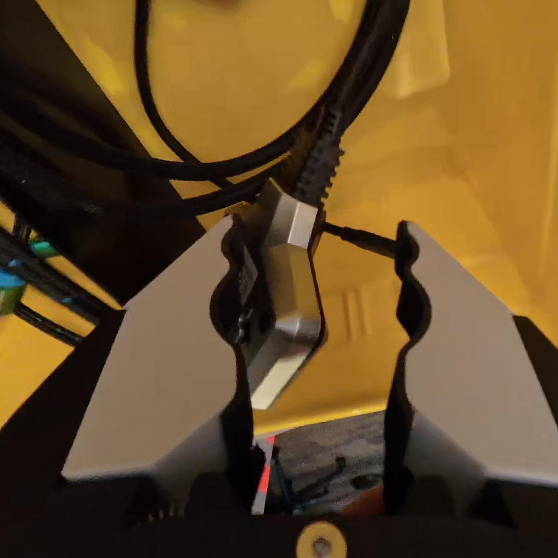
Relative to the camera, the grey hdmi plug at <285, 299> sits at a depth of 4.8 in.
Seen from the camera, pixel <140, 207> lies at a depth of 6.0 in.
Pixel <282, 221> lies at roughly 5.1 in from the camera.
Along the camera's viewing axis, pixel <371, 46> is 5.4 in out.
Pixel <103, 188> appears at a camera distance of 6.3 in.
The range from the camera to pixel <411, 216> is 7.3 in.
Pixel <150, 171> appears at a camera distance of 6.3 in.
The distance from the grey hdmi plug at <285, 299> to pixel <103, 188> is 3.4 in.
